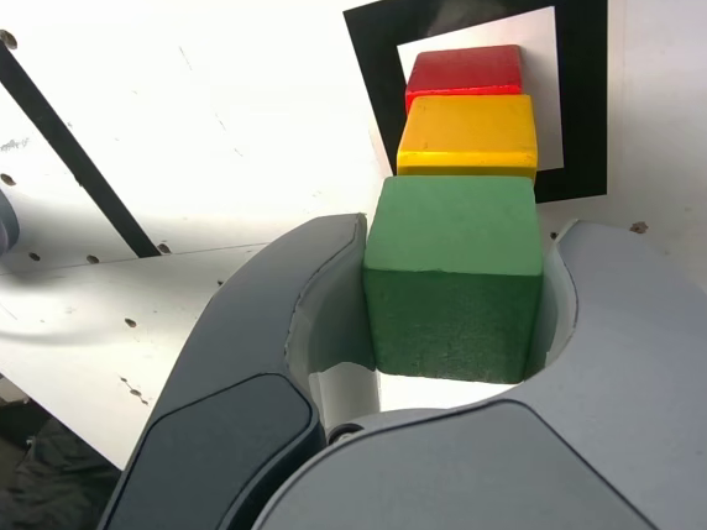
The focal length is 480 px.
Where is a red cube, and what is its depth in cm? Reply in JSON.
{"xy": [480, 71], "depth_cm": 17.6}
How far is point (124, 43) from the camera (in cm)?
22.3
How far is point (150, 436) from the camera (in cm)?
6.9
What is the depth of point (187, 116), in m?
0.243
